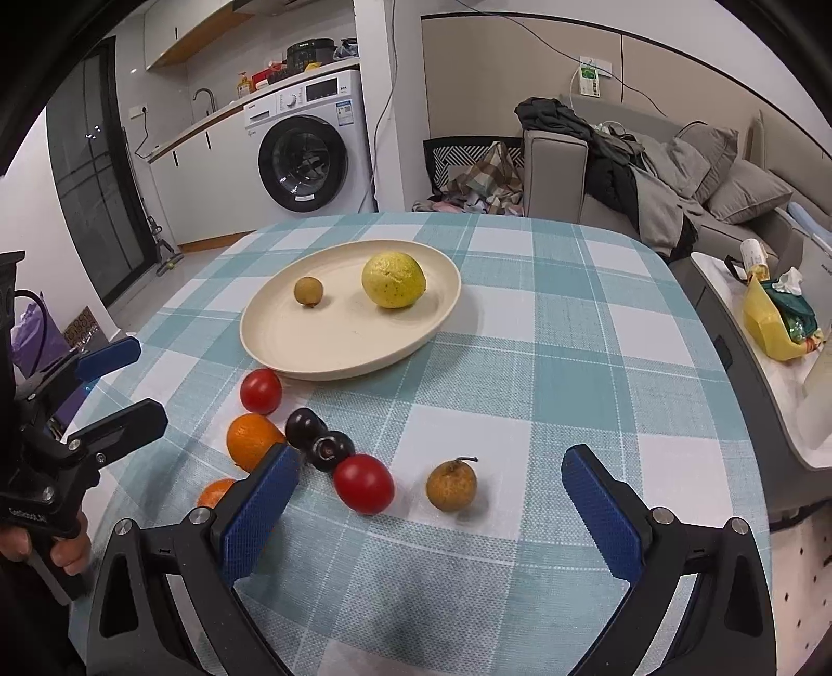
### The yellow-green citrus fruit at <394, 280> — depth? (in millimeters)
255

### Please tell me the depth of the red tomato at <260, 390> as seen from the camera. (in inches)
7.6

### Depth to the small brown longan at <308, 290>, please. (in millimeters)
279

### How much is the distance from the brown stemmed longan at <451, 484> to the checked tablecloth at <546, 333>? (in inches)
6.3

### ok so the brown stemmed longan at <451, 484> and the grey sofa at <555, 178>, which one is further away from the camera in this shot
grey sofa

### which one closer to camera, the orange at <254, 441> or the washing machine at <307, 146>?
orange

